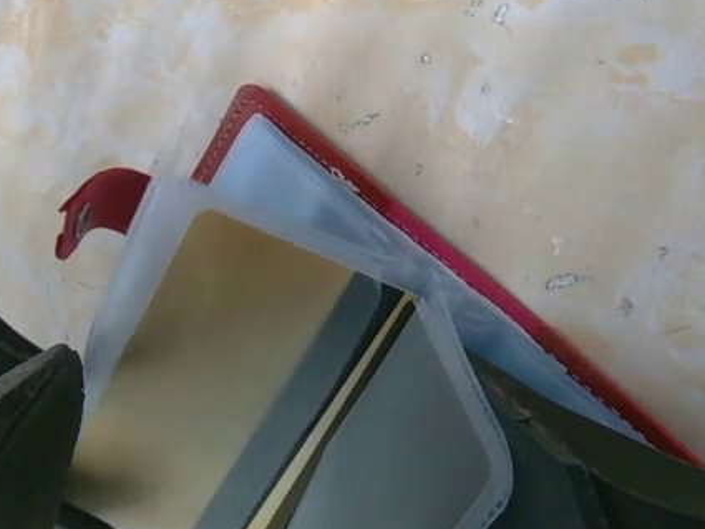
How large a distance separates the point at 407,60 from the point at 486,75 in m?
0.02

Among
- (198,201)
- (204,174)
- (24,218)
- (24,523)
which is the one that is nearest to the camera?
(24,523)

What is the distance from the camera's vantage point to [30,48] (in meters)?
0.26

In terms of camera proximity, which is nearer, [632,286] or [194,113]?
[632,286]

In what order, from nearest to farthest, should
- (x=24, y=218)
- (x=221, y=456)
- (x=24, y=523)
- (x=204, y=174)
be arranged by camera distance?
(x=24, y=523) → (x=221, y=456) → (x=204, y=174) → (x=24, y=218)

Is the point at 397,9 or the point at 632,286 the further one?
the point at 397,9

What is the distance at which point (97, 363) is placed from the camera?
0.476ft

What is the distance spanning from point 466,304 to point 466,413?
3.3 centimetres

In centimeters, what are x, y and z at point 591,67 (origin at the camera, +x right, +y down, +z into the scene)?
(4.7, -3.9, 14.7)

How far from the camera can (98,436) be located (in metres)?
0.15

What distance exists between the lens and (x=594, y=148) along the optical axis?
0.477 ft

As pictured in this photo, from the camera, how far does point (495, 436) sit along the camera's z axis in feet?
0.38

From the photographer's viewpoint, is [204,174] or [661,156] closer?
[661,156]

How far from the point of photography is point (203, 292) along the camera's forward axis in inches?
5.52

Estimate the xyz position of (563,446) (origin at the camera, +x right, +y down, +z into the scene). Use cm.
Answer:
(2.7, 2.3, 9.5)

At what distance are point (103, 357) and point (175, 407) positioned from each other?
0.061 ft

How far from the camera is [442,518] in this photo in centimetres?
12.6

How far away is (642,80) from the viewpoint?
0.463ft

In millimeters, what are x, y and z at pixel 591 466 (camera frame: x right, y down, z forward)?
(28, 24, 88)

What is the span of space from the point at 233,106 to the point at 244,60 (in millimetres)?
15

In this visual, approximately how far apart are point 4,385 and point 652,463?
0.313 ft

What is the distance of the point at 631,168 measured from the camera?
0.14 meters

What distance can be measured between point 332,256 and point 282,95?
0.211 ft
